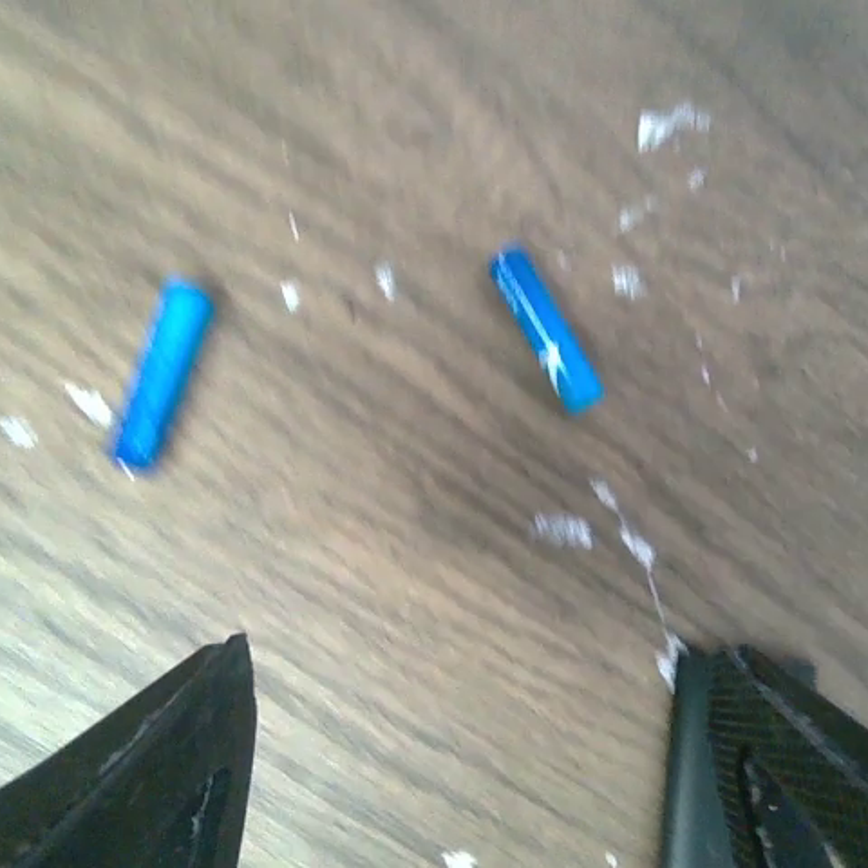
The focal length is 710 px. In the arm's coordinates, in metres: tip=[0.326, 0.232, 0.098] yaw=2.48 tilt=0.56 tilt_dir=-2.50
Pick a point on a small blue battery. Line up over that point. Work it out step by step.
Small blue battery: at (530, 302)
Spot straight below the gripper: (444, 606)
Gap right in the picture ≈ 0.019 m
Gap up in the picture ≈ 0.075 m
Picture right, in the arm's axes = (cos(yaw), sin(yaw)) = (cos(2.48), sin(2.48)) = (-0.789, 0.614)
Picture up, in the arm's axes = (-sin(yaw), cos(yaw)) = (-0.614, -0.789)
Move = gap right × picture right + gap up × picture up = 0.019 × (-0.789, 0.614) + 0.075 × (-0.614, -0.789) = (-0.061, -0.048) m
Target = tip + move = (0.326, 0.232) + (-0.061, -0.048) = (0.265, 0.184) m
Distance to move = √((-0.061)² + (-0.048)²) = 0.078 m
Already lined up (within 0.02 m)? 0.078 ≥ 0.02, so no
